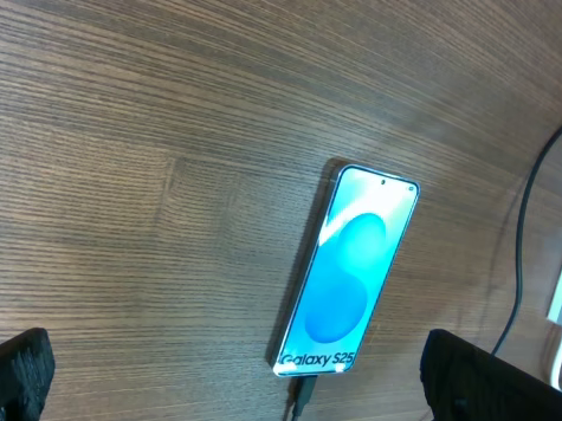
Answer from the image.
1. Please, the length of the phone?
5.6 in
